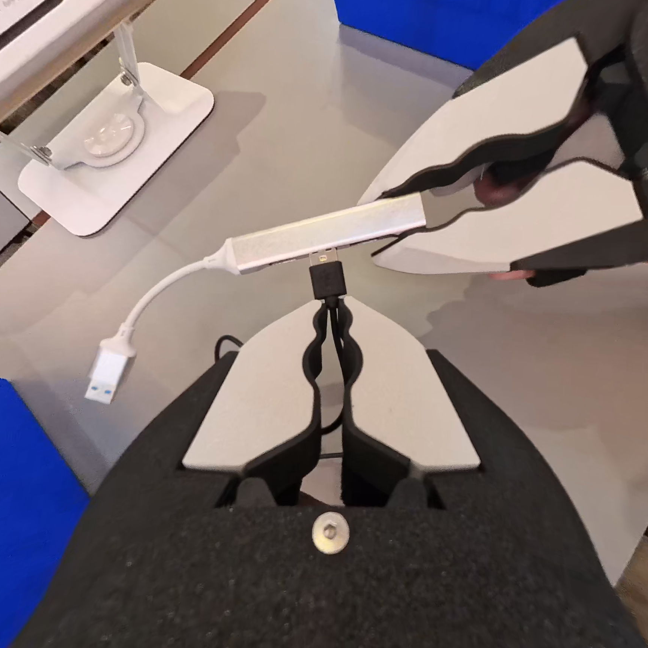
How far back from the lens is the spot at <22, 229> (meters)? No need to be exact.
Depth: 0.36 meters.
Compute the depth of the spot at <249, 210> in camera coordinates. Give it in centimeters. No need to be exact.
The spot at <249, 210> sits about 30 centimeters away.
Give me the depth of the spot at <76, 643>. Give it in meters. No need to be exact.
Its depth is about 0.04 meters.
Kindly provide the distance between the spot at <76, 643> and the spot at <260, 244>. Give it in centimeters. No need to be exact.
approx 12 centimeters
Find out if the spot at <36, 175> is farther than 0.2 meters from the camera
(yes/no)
yes
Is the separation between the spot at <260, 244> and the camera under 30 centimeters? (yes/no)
yes
